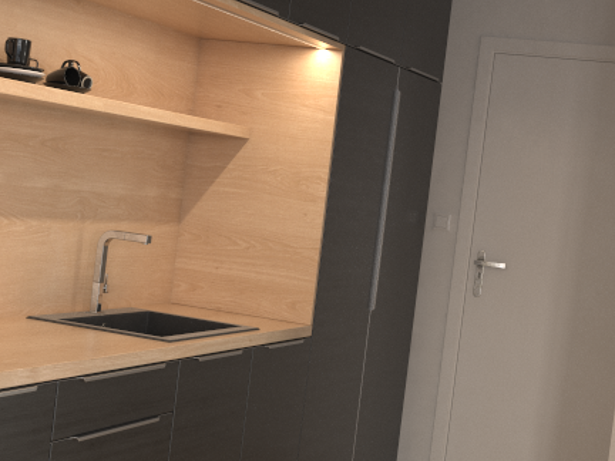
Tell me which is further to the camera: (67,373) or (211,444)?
(211,444)

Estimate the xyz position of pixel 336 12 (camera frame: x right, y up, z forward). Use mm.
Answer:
(107, 788, 4564)

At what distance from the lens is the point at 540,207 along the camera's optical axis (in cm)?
560

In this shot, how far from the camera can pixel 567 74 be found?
556 centimetres

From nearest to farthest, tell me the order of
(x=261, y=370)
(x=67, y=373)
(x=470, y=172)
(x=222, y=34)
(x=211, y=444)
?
(x=67, y=373)
(x=211, y=444)
(x=261, y=370)
(x=222, y=34)
(x=470, y=172)

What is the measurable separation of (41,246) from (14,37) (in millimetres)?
783

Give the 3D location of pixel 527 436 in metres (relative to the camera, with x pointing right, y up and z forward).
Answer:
(0.99, -0.92, 5.61)

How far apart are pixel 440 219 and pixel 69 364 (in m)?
2.81

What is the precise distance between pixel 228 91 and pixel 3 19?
120cm

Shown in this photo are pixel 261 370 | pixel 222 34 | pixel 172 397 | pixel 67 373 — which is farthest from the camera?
pixel 222 34

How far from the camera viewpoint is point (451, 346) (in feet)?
18.9

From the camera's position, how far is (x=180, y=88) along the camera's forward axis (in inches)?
189

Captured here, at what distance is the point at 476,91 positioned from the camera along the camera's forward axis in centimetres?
571

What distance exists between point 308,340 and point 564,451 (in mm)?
1532

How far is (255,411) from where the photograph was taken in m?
4.35

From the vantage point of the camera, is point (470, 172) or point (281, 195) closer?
point (281, 195)

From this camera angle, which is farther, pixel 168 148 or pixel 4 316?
pixel 168 148

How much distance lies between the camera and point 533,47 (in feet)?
18.4

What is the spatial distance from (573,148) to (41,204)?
2.50m

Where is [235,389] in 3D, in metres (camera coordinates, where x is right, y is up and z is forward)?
(-0.23, -0.52, 4.18)

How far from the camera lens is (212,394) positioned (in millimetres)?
4034

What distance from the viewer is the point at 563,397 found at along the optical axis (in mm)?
5547

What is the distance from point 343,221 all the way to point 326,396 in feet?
2.26
